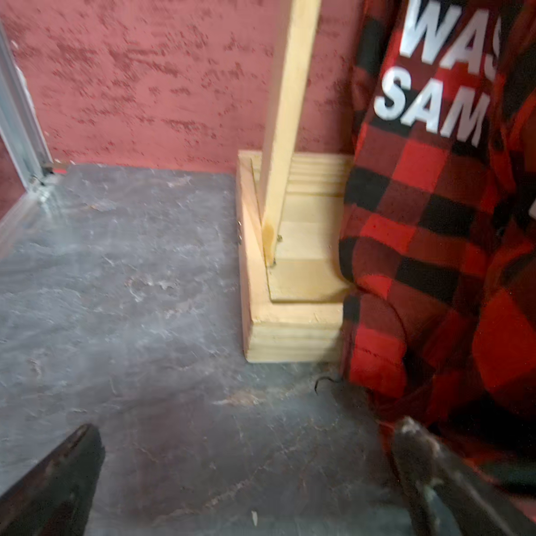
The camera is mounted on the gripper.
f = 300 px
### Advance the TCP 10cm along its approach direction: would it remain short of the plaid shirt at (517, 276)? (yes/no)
no

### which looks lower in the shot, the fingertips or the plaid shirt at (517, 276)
the fingertips

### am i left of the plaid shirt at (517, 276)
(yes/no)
yes

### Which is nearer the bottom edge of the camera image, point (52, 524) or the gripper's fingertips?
point (52, 524)

